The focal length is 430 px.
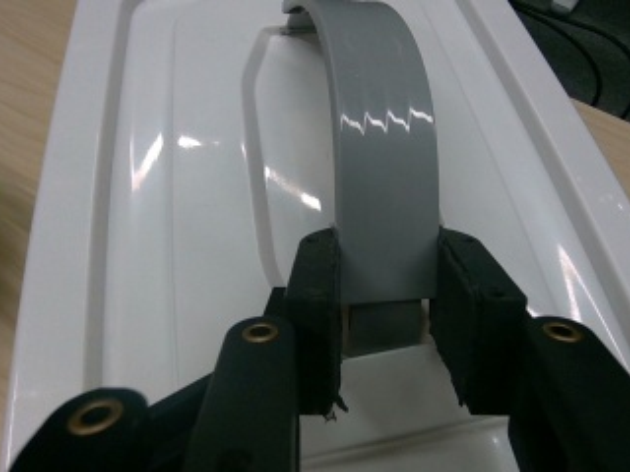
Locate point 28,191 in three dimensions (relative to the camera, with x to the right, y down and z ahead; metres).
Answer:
(-0.185, -0.029, 0.293)

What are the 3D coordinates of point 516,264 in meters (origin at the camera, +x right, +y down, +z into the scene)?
(0.088, 0.012, 0.180)

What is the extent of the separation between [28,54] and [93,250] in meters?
0.278

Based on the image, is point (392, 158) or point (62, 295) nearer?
point (392, 158)

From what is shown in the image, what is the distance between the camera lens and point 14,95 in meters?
0.335

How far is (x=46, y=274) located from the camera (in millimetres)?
157

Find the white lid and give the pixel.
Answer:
(178,197)

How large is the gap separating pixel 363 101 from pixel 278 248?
0.093 metres

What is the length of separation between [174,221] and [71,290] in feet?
0.155

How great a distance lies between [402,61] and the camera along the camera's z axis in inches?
4.45

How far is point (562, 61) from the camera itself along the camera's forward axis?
1254 mm

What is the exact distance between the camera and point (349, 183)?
0.318 ft

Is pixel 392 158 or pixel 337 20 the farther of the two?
pixel 337 20

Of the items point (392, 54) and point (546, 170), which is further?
point (546, 170)

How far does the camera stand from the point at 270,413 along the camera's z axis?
5.4 centimetres

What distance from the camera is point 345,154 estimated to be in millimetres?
98

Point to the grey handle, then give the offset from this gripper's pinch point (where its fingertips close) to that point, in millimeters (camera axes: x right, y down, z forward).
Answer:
(380, 148), offset (-3, -27, -12)

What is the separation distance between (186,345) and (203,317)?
12mm

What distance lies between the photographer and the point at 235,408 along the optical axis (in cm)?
5.6
